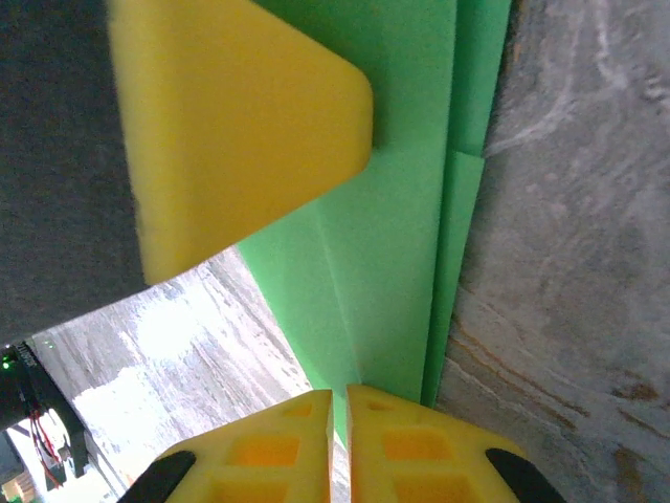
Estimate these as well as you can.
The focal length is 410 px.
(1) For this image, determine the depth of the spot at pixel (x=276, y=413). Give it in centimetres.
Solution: 7.7 centimetres.
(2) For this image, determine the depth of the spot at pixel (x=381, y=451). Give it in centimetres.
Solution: 6.4 centimetres.
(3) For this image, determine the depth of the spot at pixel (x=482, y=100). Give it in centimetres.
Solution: 6.0 centimetres.
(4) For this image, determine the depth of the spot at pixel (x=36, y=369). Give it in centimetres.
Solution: 34.2 centimetres.
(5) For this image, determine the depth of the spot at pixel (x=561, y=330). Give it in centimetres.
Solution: 6.4 centimetres.
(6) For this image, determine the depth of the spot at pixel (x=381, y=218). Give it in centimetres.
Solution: 7.4 centimetres.
